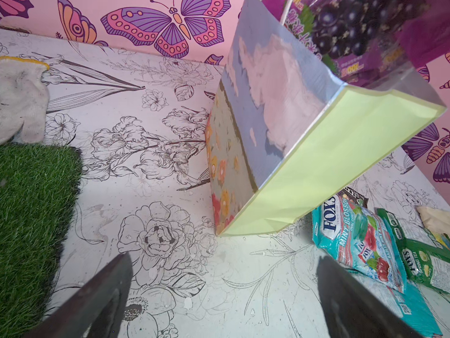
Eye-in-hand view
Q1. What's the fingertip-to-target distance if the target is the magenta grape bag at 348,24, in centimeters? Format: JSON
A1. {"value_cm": 20.4}

